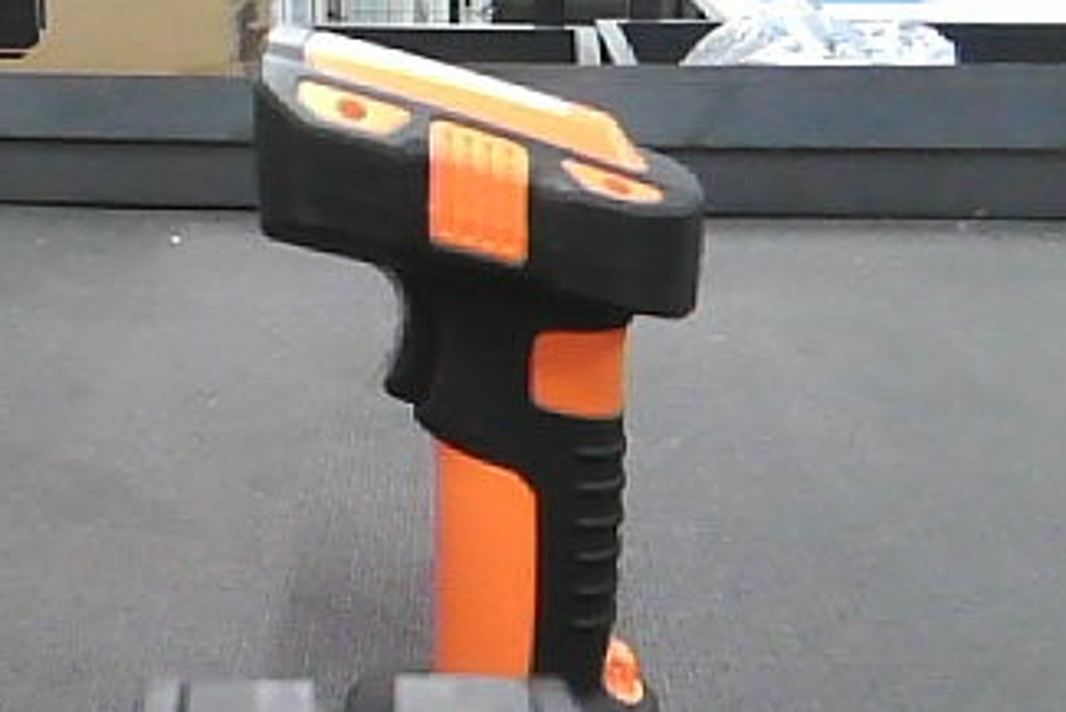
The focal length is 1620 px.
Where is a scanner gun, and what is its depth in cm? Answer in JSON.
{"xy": [500, 378], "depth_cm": 34.7}
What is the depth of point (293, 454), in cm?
60.7
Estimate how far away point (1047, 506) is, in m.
0.560
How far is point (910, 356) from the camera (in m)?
0.703
